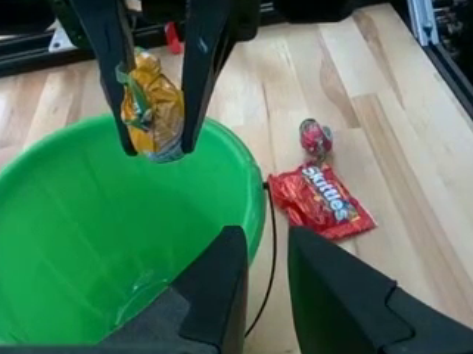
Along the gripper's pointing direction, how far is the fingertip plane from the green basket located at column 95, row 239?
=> 202 mm
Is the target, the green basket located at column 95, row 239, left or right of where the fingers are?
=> left
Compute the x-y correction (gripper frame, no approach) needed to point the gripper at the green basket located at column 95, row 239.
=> 102 mm left, then 111 mm down
